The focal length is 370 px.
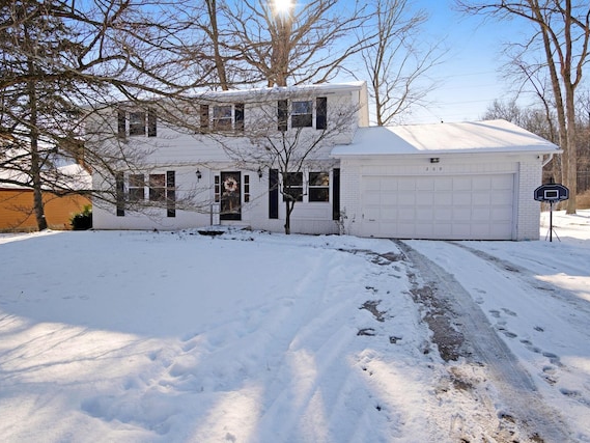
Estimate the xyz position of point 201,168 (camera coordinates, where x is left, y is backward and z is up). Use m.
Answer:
(3.47, -13.74, 1.97)

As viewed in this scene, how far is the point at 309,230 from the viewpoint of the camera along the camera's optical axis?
12.8 metres

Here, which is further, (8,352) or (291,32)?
(291,32)

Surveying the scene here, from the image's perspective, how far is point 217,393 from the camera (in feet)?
8.26

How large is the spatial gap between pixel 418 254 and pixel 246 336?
560 cm

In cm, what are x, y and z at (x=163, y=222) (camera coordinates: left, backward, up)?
(495, -1387, -4)

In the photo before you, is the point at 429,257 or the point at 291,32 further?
the point at 429,257

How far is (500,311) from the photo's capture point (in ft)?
14.0

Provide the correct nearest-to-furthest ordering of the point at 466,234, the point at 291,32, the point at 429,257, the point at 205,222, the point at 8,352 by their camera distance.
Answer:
the point at 8,352
the point at 291,32
the point at 429,257
the point at 466,234
the point at 205,222

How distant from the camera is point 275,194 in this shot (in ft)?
43.5

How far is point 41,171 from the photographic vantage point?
420 centimetres

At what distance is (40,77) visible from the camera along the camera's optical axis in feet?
11.8

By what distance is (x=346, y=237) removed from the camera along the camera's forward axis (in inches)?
420

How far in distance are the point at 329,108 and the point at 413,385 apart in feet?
36.4

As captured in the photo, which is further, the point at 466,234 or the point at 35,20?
the point at 466,234

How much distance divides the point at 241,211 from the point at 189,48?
1000 centimetres

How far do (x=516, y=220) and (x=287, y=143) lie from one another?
7.40m

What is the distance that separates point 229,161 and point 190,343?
10841 mm

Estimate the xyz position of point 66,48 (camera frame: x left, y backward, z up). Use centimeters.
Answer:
(230, -372, 175)

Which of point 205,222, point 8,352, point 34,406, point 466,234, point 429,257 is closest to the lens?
point 34,406

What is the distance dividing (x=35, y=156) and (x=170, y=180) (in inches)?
391

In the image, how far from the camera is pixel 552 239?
10.2 metres

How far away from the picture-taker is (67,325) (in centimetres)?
373
